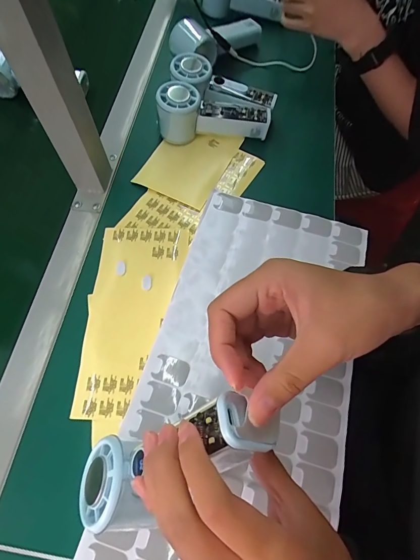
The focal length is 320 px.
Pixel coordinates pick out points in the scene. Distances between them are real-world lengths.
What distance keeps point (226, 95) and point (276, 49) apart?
0.162 metres

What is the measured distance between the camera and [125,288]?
374mm

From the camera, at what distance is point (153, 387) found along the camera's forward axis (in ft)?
1.013

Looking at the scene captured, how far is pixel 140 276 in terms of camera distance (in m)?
0.379

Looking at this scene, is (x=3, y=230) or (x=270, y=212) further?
(x=3, y=230)

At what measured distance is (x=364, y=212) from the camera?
0.800m

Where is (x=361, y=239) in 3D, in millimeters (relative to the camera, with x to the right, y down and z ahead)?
(181, -48, 388)

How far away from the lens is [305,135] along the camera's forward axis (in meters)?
0.604

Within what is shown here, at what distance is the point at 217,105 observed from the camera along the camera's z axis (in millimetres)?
433

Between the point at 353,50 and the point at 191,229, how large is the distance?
0.373 meters

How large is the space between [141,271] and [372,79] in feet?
1.522

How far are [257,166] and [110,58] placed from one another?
1.775 ft

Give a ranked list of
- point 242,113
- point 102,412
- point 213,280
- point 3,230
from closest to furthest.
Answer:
point 102,412
point 213,280
point 242,113
point 3,230

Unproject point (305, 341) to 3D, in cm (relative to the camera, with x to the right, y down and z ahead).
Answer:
(5.1, 3.3, 17.5)

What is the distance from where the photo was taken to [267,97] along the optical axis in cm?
45.3

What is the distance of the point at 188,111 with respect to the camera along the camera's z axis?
41.6 centimetres

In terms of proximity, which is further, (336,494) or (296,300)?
(336,494)

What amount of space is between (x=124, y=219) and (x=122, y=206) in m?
0.021

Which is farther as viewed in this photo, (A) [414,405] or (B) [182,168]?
(B) [182,168]

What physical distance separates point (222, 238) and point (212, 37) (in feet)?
1.048

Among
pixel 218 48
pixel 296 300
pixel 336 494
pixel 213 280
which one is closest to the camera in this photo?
pixel 296 300

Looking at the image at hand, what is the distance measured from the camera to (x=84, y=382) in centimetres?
33.2

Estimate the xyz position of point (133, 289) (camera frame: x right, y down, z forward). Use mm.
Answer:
(-89, 11, 374)
